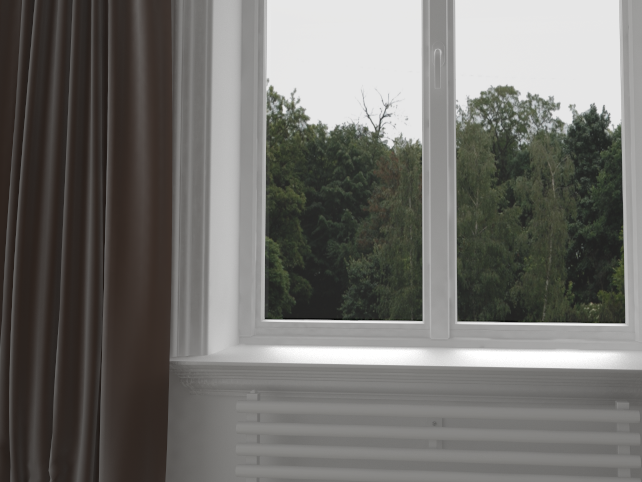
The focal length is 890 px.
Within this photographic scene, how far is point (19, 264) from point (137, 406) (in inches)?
17.0

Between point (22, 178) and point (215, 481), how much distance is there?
85 centimetres

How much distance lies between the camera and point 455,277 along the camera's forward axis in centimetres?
241

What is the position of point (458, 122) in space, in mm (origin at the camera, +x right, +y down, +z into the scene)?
(381, -329, 2432)

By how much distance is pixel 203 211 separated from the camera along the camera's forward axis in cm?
221

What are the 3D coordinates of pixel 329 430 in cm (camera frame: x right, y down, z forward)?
(2, 42, 201)

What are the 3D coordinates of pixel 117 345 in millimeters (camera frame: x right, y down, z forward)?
(-461, 236, 2051)

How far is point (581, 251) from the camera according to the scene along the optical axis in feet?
7.78

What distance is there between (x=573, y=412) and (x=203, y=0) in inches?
52.0

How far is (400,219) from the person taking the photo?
2456 millimetres

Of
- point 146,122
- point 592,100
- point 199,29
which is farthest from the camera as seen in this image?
point 592,100

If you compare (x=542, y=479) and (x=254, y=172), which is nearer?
(x=542, y=479)

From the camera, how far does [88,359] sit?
6.76 ft

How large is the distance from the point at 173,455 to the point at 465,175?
1.05 meters

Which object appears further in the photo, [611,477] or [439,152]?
[439,152]

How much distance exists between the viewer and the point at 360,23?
2.48 meters

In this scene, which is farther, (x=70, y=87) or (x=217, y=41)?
(x=217, y=41)

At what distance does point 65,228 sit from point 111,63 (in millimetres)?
400

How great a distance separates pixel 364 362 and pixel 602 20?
1.15 meters

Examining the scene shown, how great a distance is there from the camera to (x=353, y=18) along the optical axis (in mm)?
2487

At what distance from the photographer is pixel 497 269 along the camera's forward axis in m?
2.41

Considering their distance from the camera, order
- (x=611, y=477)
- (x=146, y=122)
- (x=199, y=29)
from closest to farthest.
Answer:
(x=611, y=477), (x=146, y=122), (x=199, y=29)

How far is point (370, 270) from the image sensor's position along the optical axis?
97.2 inches
